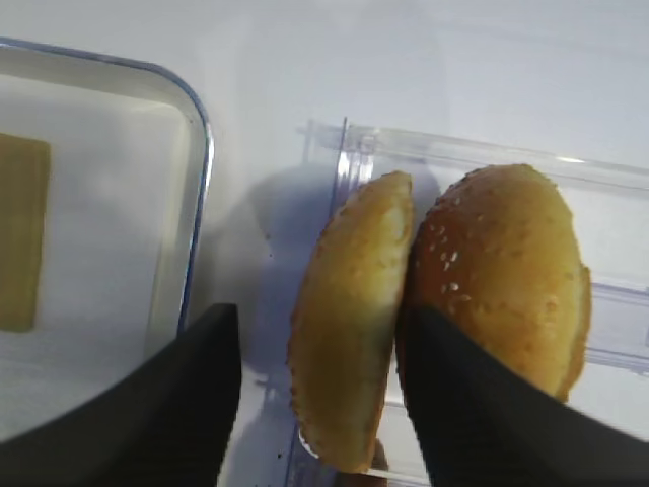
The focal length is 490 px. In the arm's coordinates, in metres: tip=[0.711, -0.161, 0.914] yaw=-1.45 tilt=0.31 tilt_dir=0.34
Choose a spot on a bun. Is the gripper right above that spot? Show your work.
Bun: pixel (343, 319)
Spot straight below the gripper: (326, 325)
Gap right in the image ≈ 0.004 m
Gap up in the image ≈ 0.002 m
Image right, in the arm's axes = (cos(yaw), sin(yaw)) = (cos(-1.45), sin(-1.45)) = (0.121, -0.993)
Image up, in the arm's axes = (-sin(yaw), cos(yaw)) = (0.993, 0.121)
Move = gap right × image right + gap up × image up = 0.004 × (0.121, -0.993) + 0.002 × (0.993, 0.121) = (0.002, -0.004) m
New position = tip + move = (0.711, -0.161) + (0.002, -0.004) = (0.713, -0.165) m
Length of the move = √(0.002² + (-0.004)²) = 0.004 m
Lined up (within 0.02 m)? 0.004 < 0.02, so yes
